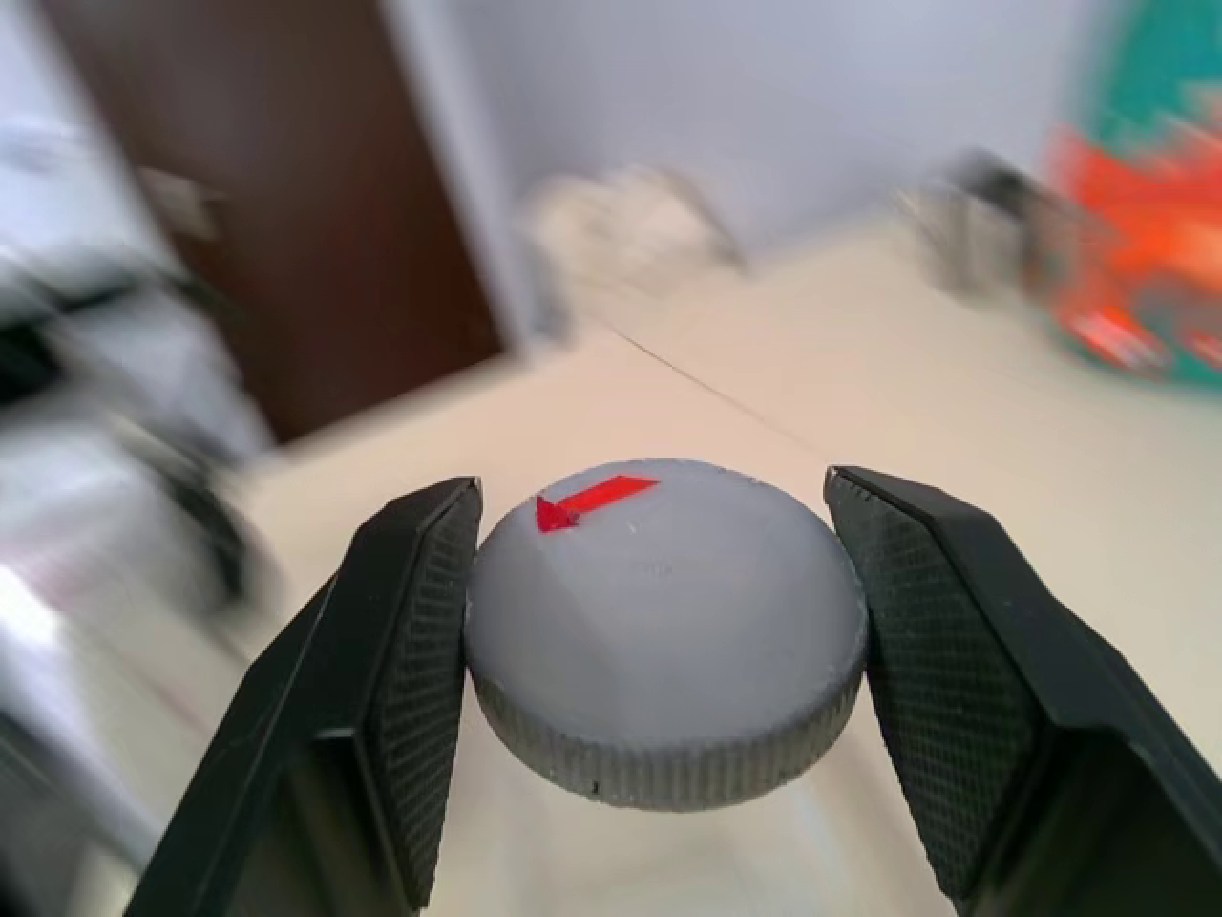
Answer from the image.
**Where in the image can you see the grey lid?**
column 663, row 619

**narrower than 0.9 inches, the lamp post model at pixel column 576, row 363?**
The camera can't see the lamp post model from here.

